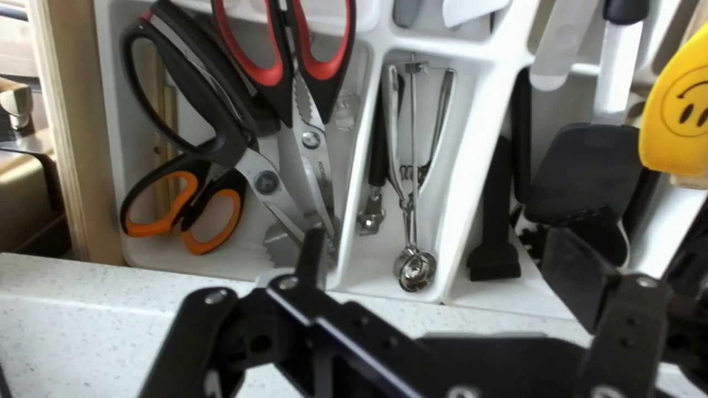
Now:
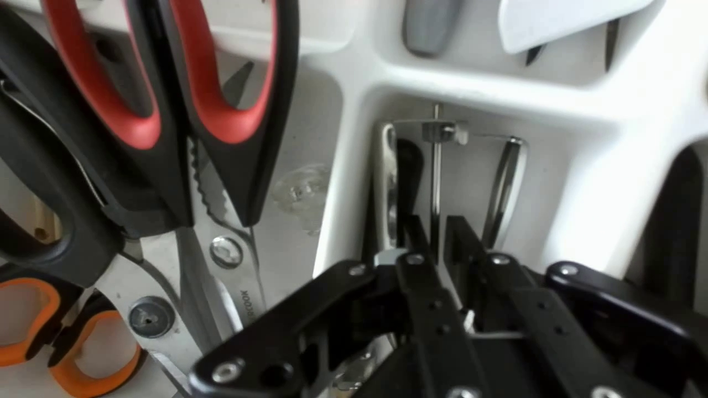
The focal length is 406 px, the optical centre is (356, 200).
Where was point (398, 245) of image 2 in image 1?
[396, 130]
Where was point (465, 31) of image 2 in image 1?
[424, 14]
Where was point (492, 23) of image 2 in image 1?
[437, 10]
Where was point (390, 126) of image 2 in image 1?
[393, 66]
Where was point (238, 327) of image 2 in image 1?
[314, 183]
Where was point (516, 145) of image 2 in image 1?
[451, 72]
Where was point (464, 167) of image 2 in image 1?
[425, 87]
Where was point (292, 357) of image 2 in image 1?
on the gripper
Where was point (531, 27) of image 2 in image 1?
[457, 16]
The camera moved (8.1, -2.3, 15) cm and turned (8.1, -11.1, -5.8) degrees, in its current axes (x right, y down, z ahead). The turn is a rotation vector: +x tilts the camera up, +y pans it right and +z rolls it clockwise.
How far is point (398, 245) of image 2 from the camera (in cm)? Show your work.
Match in image 1: (396, 130)
Lens distortion: small
With the camera's turn undone = (396, 130) rotated by (-8.1, 11.1, 5.8) degrees = (481, 195)
Disparity in x = 481 - 398 = 83 px
Pixels from centre = 481 - 356 = 125 px
Depth = (focal length * move right - pixels from centre * move ahead) / disparity = (406 * 8.1 - 125 * 15) / 83 = (3288.6 - 1875) / 83 = 1413.6 / 83 = 17.0 cm
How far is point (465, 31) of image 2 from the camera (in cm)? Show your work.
Match in image 1: (424, 14)
Lens distortion: small
With the camera's turn undone = (424, 14) rotated by (-8.1, 11.1, 5.8) degrees = (519, 83)
Disparity in x = 519 - 465 = 54 px
Pixels from centre = 519 - 356 = 163 px
Depth = (focal length * move right - pixels from centre * move ahead) / disparity = (406 * 8.1 - 163 * 15) / 54 = (3288.6 - 2445) / 54 = 843.6 / 54 = 15.6 cm
